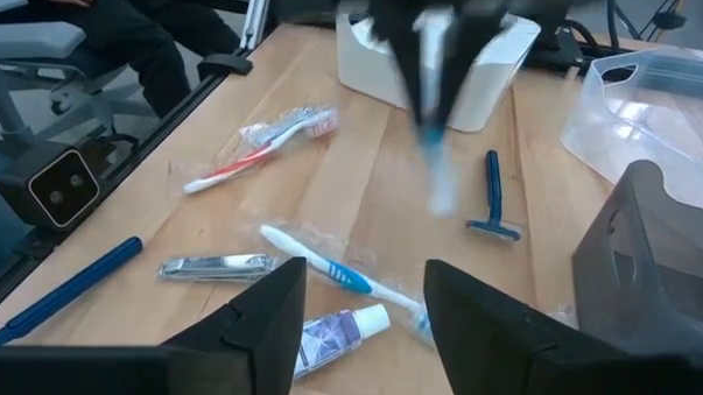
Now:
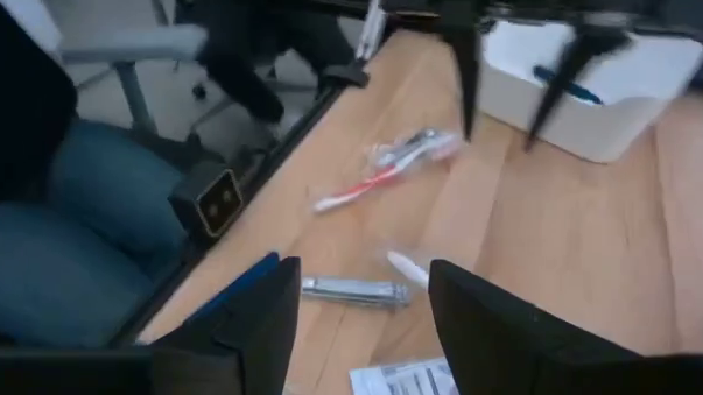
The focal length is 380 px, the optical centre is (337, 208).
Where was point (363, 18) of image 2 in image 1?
[244, 10]
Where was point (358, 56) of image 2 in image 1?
[242, 46]
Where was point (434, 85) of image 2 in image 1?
[317, 71]
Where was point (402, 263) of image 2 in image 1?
[276, 236]
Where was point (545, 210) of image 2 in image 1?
[418, 176]
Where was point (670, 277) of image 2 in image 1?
[527, 225]
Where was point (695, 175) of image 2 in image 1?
[546, 138]
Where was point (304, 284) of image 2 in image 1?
[166, 267]
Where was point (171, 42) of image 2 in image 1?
[42, 38]
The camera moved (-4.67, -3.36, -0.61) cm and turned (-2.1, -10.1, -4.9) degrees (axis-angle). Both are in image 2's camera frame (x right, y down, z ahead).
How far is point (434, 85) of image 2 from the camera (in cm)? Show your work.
In image 1: (317, 71)
Lens distortion: small
Corrected for the turn = (317, 71) rotated by (2.1, 10.1, 4.9) degrees = (397, 55)
Shift in x = 397 - 434 = -37 px
Pixels from centre = 397 - 337 = 60 px
Depth = (focal length * move right - pixels from centre * move ahead) / shift = (380 * (-4.67) - 60 * (-0.61)) / (-37) = (-1774.6 - (-36.6)) / (-37) = -1738 / (-37) = 47.0 cm
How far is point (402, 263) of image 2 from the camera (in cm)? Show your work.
In image 1: (276, 236)
Lens distortion: small
Corrected for the turn = (276, 236) rotated by (2.1, 10.1, 4.9) degrees = (342, 219)
Shift in x = 342 - 402 = -60 px
Pixels from centre = 342 - 337 = 5 px
Depth = (focal length * move right - pixels from centre * move ahead) / shift = (380 * (-4.67) - 5 * (-0.61)) / (-60) = (-1774.6 - (-3.05)) / (-60) = -1771.55 / (-60) = 29.5 cm
